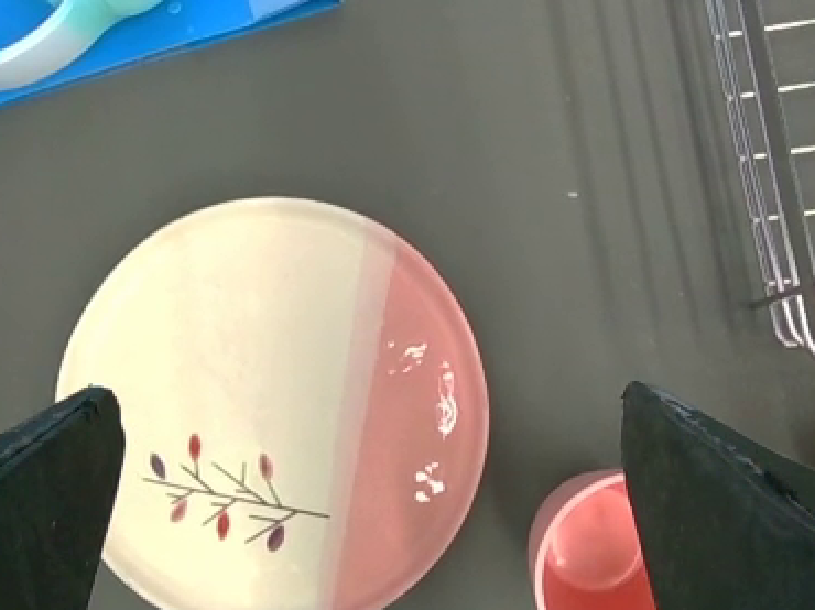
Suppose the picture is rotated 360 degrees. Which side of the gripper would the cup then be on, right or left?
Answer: right
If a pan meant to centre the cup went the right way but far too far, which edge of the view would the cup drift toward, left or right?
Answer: left
